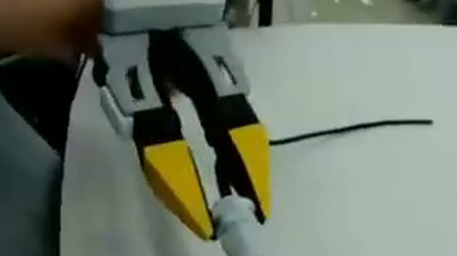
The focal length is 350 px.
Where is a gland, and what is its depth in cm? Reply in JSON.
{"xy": [235, 222], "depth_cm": 14.7}
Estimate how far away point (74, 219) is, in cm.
29.0
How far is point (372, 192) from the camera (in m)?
0.351
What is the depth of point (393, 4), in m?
3.396
